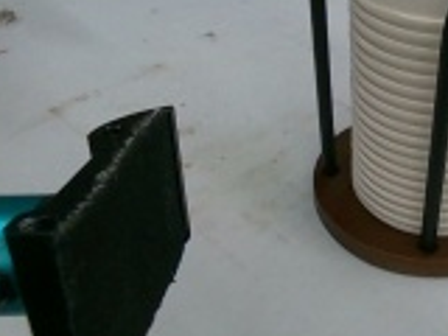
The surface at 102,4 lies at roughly 488 mm from the camera.
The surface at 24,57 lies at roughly 431 mm from the camera.
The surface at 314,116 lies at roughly 342 mm from the camera.
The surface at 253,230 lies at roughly 278 mm from the camera.
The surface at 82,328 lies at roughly 75 mm from the camera.
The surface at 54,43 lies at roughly 444 mm from the camera.
